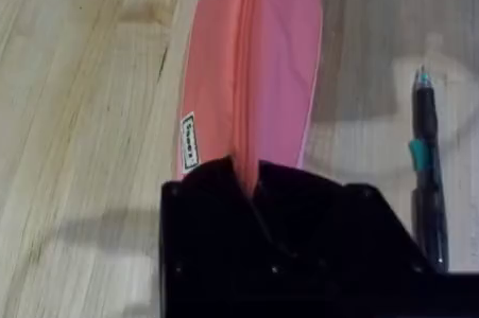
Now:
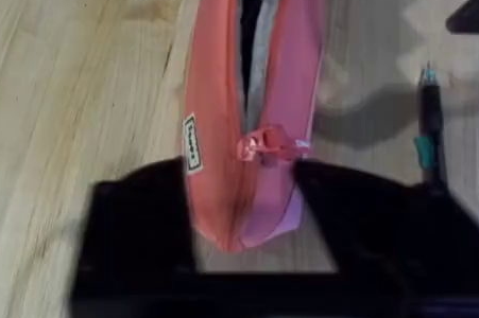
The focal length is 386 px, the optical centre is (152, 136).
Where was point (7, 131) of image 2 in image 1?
[2, 136]
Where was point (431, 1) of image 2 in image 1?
[426, 4]
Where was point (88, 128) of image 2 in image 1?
[84, 132]
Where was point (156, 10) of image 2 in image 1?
[152, 12]
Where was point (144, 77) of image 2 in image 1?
[140, 81]
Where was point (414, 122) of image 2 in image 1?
[409, 123]
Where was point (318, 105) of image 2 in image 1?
[313, 108]
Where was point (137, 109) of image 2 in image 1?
[133, 113]
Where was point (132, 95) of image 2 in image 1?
[127, 99]
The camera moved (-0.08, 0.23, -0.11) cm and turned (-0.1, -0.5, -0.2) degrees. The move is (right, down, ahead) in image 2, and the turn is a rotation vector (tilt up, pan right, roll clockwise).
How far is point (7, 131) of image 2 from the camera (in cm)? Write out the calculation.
Same point in image 1: (2, 136)
Lens distortion: small
With the camera's turn undone = (2, 136) rotated by (0.1, 0.5, 0.2) degrees = (6, 135)
Parallax in y = 135 - 131 = 4 px, too small to triangulate
Depth: about 31.1 cm
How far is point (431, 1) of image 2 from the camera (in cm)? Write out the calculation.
Same point in image 1: (426, 4)
Lens distortion: small
With the camera's turn undone = (426, 4) rotated by (0.1, 0.5, 0.2) degrees = (432, 3)
Parallax in y = 3 - 1 = 2 px, too small to triangulate
Depth: about 30.6 cm
